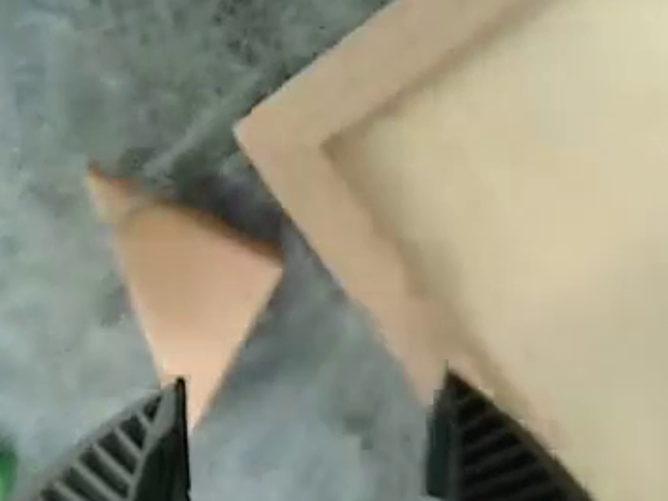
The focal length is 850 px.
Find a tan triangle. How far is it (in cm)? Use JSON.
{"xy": [190, 290], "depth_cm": 14.0}
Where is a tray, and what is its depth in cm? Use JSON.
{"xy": [368, 271], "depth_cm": 14.4}
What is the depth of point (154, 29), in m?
0.136
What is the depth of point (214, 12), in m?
0.135
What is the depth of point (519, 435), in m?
0.110
